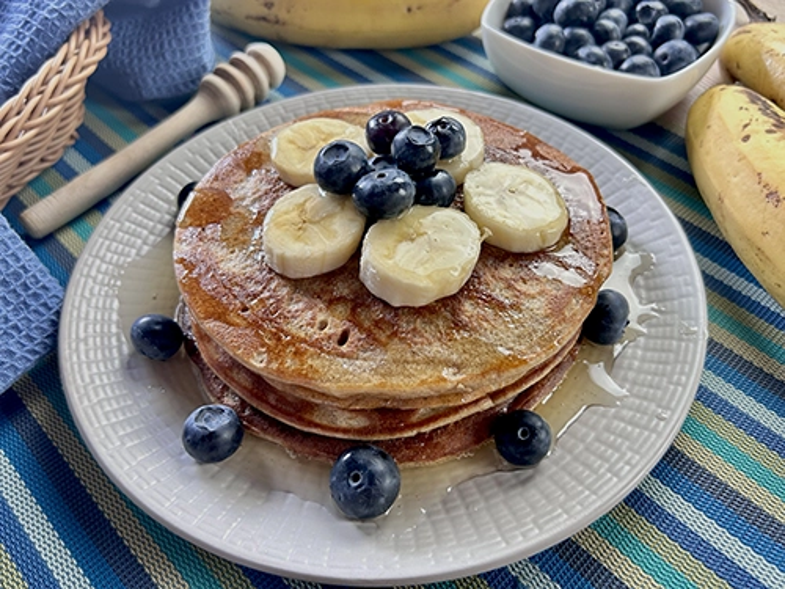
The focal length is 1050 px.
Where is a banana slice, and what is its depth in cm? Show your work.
Location: (419, 255)
Endpoints: (360, 278), (479, 233)
Apparent size = √((479 − 360)² + (278 − 233)²) = 127 px
Physical size ≈ 3.2 cm
Distance from the camera = focal length × physical size / apparent size = 1050 × 3.2 / 127 = 26.5 cm
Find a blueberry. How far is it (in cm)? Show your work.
Location: (365, 482)
Endpoints: (355, 519), (372, 446)
Apparent size = √((372 − 355)² + (519 − 446)²) = 75 px
Physical size ≈ 1.8 cm
Distance from the camera = focal length × physical size / apparent size = 1050 × 1.8 / 75 = 25.2 cm
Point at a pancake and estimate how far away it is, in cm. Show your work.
Location: (360, 321)
Endpoints: (178, 283), (595, 292)
Apparent size = √((595 − 178)² + (292 − 283)²) = 417 px
Physical size ≈ 10.7 cm
Distance from the camera = focal length × physical size / apparent size = 1050 × 10.7 / 417 = 26.9 cm
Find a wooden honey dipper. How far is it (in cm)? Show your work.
Location: (167, 134)
Endpoints: (29, 231), (280, 55)
Apparent size = √((280 − 29)² + (231 − 55)²) = 307 px
Physical size ≈ 10.5 cm
Distance from the camera = focal length × physical size / apparent size = 1050 × 10.5 / 307 = 35.9 cm
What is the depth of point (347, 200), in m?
0.275
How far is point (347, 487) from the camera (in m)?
0.251
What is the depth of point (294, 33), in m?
0.419
